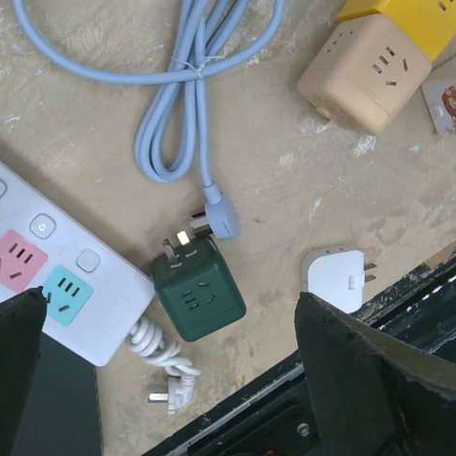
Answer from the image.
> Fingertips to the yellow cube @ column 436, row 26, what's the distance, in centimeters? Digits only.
25.4
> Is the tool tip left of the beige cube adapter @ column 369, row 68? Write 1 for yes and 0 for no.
1
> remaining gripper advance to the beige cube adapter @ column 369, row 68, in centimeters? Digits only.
16.9
